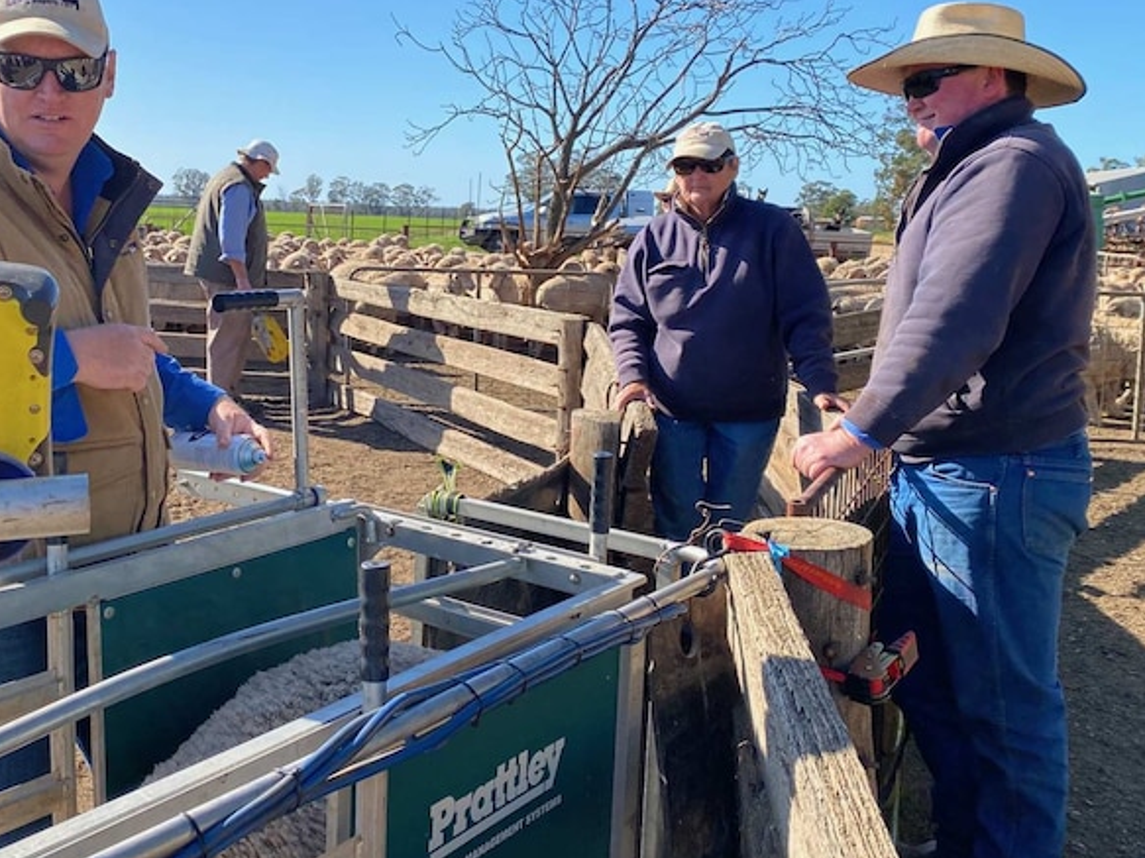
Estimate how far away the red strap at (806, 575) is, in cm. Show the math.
Opposite edges: (722, 534), (871, 597)
Physical size ≈ 36.1 cm
Apparent size = √((871 - 722)² + (597 - 534)²) = 162 px
Focal length ≈ 1210 px
Depth = focal length · physical size / apparent size = 1210 · 36.1 / 162 = 269.6 cm
